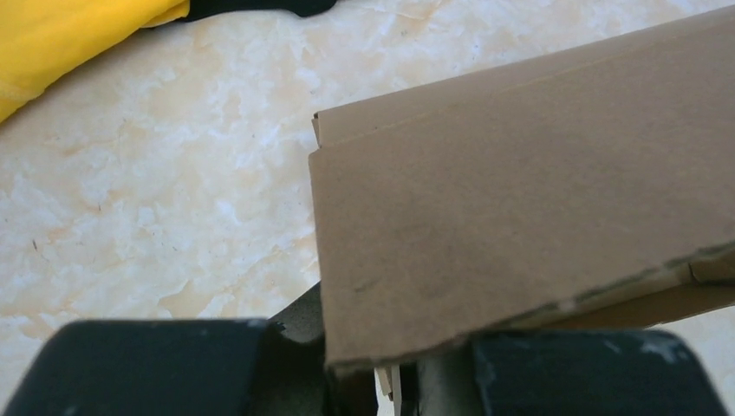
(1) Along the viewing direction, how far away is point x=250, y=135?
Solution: 31.7cm.
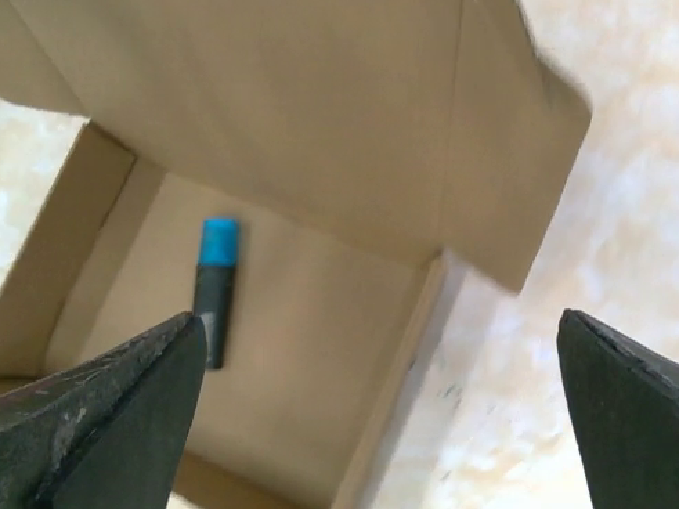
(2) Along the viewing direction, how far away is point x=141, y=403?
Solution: 11.3cm.
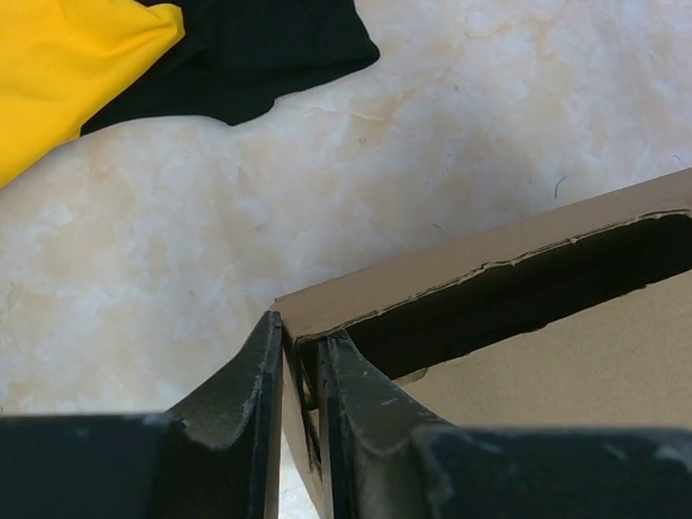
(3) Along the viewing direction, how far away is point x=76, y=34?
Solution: 31.1cm.
